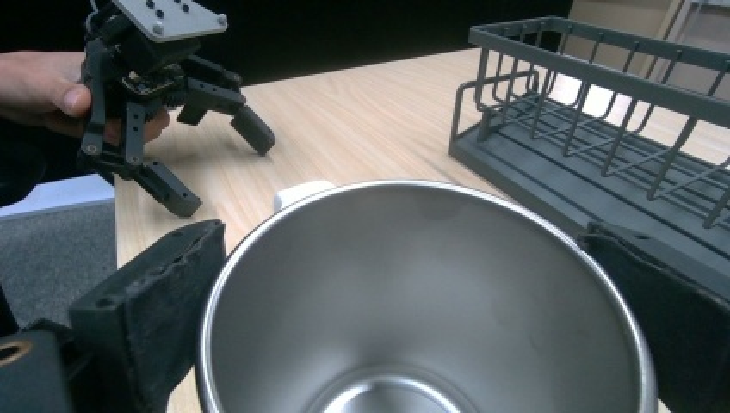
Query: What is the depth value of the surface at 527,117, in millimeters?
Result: 288 millimeters.
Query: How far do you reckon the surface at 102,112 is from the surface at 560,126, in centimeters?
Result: 32.9 centimeters.
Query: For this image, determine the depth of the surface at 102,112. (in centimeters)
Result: 22.8 centimeters.
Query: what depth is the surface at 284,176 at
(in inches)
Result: 12.0 inches.
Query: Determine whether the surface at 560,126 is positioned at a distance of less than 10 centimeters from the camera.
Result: No.
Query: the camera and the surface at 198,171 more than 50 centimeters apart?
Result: No.
